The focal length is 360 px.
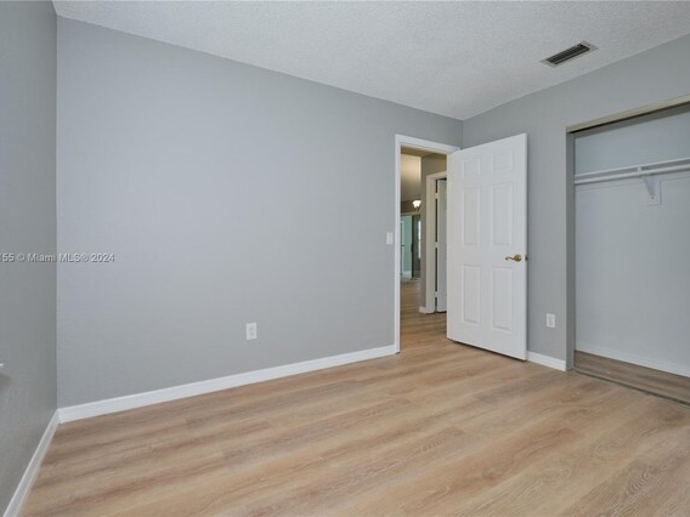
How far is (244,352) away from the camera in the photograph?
2794 millimetres

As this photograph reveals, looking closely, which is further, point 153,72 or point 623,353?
point 623,353

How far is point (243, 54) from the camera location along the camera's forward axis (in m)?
2.65

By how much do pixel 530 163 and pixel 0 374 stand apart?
3.86 m

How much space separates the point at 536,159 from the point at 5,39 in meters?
3.62

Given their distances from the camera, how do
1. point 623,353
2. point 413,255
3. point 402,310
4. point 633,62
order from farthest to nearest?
point 413,255, point 402,310, point 623,353, point 633,62

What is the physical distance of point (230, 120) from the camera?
271 cm

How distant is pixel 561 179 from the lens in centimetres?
314

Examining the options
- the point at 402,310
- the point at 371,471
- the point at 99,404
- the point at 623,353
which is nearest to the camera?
the point at 371,471

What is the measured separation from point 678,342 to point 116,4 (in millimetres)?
4610

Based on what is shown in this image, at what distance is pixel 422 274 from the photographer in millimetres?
5711

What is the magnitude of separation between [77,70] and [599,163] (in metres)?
4.13

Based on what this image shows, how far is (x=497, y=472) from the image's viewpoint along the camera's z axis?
1.69 m

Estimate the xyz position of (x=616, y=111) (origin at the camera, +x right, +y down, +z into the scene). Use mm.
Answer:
(2101, -1143, 2805)

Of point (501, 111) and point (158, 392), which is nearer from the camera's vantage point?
point (158, 392)

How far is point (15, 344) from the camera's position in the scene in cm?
147

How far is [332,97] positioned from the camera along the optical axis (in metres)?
3.19

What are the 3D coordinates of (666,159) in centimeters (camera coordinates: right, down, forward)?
(258, -80, 291)

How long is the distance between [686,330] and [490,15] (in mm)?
2819

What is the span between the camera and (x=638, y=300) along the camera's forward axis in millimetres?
3144

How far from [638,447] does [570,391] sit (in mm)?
748

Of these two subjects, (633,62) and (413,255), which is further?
(413,255)

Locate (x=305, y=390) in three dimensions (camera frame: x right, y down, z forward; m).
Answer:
(-0.29, 0.97, 2.68)
